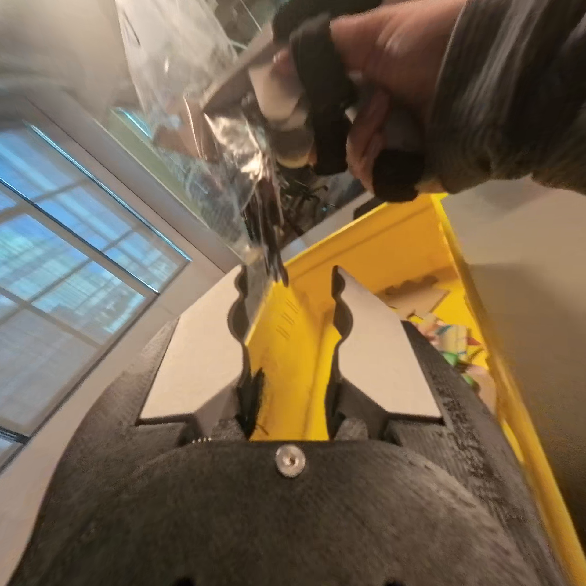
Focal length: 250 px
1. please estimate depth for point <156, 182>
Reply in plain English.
Measured from the camera, point <156, 182> is 292.5 centimeters away.
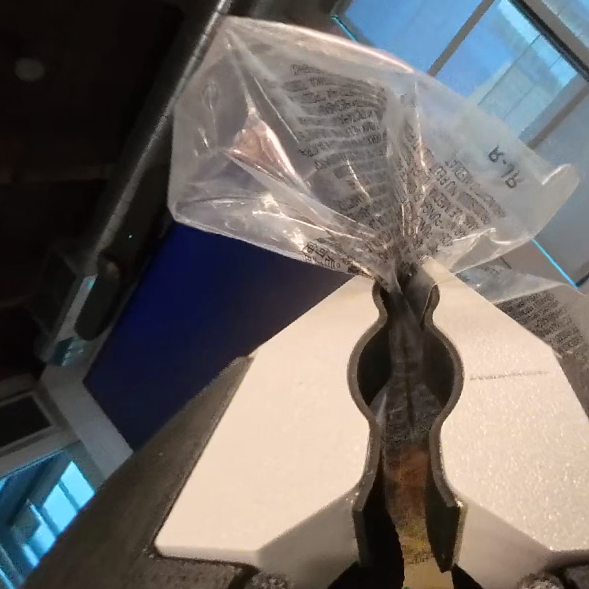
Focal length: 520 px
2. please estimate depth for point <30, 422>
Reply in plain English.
Measured from the camera, point <30, 422> is 494.8 centimeters away.
